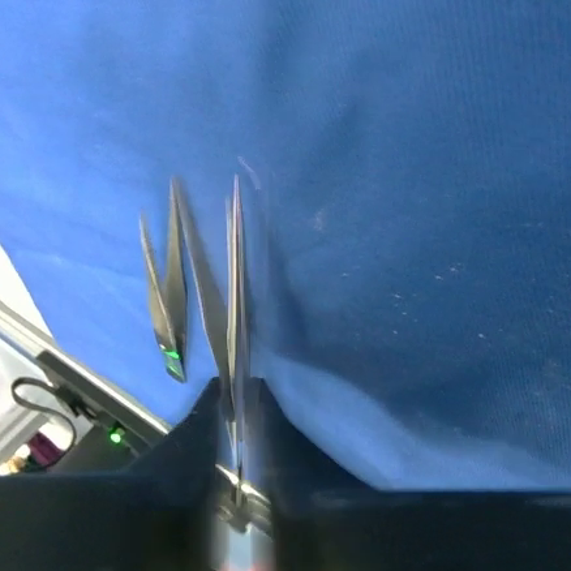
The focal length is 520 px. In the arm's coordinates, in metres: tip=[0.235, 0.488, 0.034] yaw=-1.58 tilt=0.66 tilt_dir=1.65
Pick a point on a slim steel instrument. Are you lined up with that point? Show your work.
Slim steel instrument: at (235, 261)
Going straight down, the gripper lands at: (252, 368)
Offset right in the image ≈ -0.007 m
Offset up in the image ≈ 0.039 m
Image right, in the arm's axes = (cos(yaw), sin(yaw)) = (cos(-1.58), sin(-1.58)) = (-0.009, -1.000)
Image up, in the arm's axes = (-sin(yaw), cos(yaw)) = (1.000, -0.009)
Move = offset right × image right + offset up × image up = -0.007 × (-0.009, -1.000) + 0.039 × (1.000, -0.009) = (0.039, 0.007) m
Goal = tip + move = (0.235, 0.488) + (0.039, 0.007) = (0.274, 0.495) m
Distance to move = √(0.039² + 0.007²) = 0.040 m
Lined up (within 0.02 m)? 0.040 ≥ 0.02, so no
